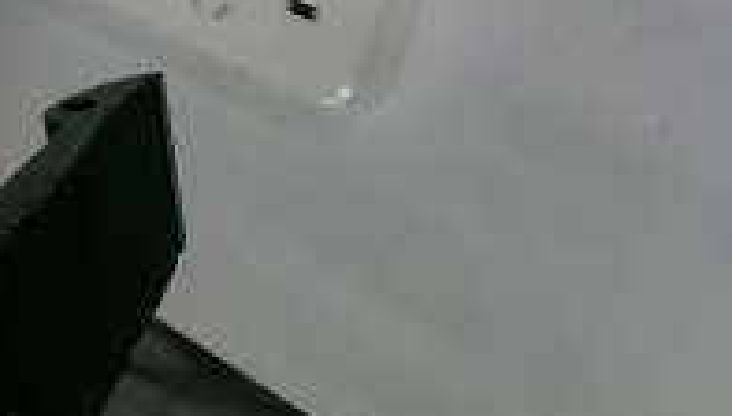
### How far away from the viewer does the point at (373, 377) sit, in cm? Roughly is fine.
33

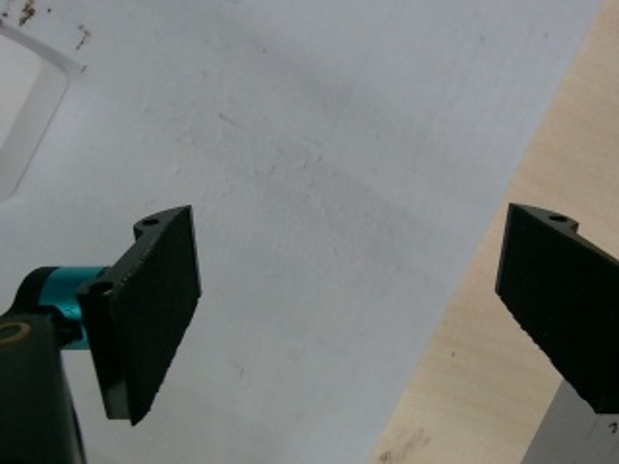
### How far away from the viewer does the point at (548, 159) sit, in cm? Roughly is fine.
28

